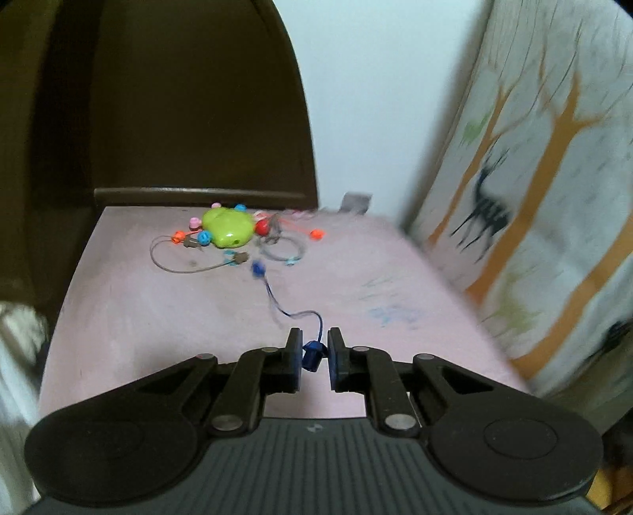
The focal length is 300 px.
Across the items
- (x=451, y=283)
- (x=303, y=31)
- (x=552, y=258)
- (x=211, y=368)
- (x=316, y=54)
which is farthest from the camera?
(x=451, y=283)

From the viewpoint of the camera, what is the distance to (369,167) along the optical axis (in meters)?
0.471

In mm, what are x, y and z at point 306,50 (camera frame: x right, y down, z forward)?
(-10, -276, 314)

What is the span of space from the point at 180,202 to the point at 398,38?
0.397 m

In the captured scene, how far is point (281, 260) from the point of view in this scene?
1.128ft

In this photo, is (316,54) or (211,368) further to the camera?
(316,54)

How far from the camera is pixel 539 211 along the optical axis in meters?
0.258

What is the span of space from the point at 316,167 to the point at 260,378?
0.401 meters

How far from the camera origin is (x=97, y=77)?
0.221 metres

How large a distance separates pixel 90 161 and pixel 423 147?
1.717 feet

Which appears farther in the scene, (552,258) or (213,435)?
(552,258)

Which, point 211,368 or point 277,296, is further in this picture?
point 277,296

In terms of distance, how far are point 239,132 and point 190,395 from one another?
34.3cm

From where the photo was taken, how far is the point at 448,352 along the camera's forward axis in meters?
0.291

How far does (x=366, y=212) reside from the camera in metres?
0.527

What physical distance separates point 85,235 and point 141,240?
79mm

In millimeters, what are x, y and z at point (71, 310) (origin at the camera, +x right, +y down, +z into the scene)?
(-220, 43, 199)

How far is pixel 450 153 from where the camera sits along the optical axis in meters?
0.436

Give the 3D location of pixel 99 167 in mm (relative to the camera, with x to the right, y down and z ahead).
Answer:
(-278, -123, 296)

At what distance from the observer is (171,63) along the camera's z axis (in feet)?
0.825

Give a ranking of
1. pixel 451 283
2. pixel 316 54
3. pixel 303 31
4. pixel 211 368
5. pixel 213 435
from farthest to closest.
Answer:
pixel 451 283, pixel 316 54, pixel 303 31, pixel 211 368, pixel 213 435

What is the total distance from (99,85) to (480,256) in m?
0.520

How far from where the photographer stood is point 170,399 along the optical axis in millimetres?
63
